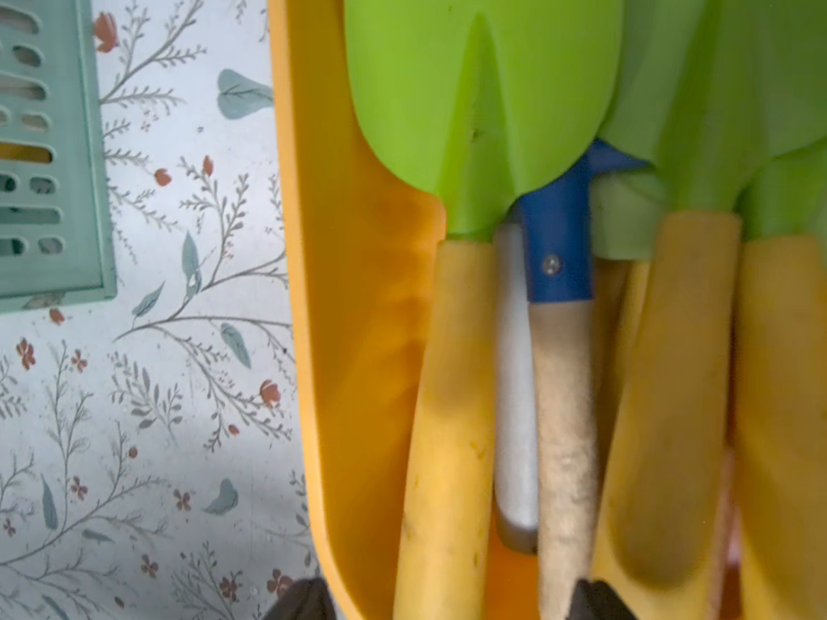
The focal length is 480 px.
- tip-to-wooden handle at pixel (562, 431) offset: 3 centimetres right, then 1 centimetre up, then 4 centimetres forward.
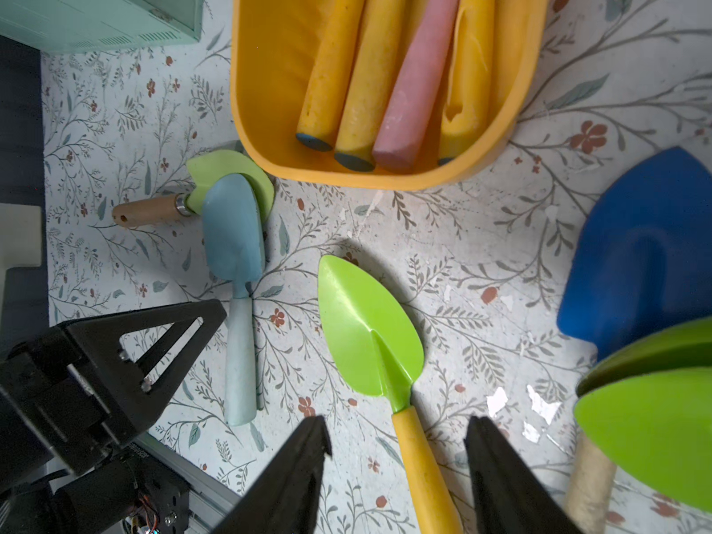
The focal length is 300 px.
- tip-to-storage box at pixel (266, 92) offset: 9 centimetres left, then 9 centimetres up, then 15 centimetres forward.
